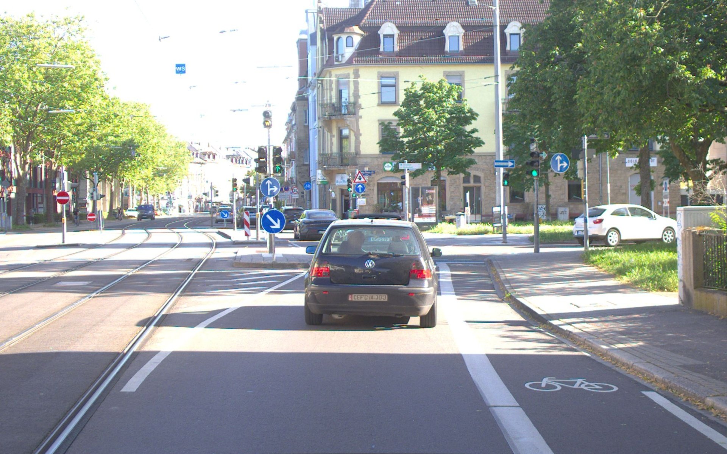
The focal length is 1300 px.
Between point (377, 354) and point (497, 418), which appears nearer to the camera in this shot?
point (497, 418)

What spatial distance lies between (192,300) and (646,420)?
12419 millimetres

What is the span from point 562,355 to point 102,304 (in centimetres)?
888

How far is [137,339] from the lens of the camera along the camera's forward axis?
48.8ft

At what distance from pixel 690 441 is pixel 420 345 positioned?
6023 mm

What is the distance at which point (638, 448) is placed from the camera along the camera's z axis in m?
8.41

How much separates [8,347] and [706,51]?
55.6 feet

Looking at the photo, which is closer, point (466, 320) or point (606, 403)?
point (606, 403)

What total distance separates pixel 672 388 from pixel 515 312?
869 cm

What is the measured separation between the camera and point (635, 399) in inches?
421

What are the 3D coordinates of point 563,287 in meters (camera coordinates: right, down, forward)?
(3.66, 1.18, 23.47)

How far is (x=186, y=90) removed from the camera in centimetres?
3813

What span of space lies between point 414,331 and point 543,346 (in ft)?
6.70

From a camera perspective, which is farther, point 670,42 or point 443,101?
point 443,101

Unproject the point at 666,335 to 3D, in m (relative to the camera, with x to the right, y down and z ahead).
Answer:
(3.52, 1.29, 14.92)

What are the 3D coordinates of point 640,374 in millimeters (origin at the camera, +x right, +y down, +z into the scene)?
(2653, 1435, 12330)

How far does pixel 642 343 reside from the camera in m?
14.2

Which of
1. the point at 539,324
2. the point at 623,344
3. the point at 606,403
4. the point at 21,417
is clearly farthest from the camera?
the point at 539,324

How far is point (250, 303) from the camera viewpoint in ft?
66.1

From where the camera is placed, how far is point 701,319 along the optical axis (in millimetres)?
16493

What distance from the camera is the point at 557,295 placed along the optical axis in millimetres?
21586

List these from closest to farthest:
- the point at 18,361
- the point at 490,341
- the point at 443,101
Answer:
the point at 18,361 < the point at 490,341 < the point at 443,101

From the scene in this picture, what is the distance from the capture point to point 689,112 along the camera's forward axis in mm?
27053
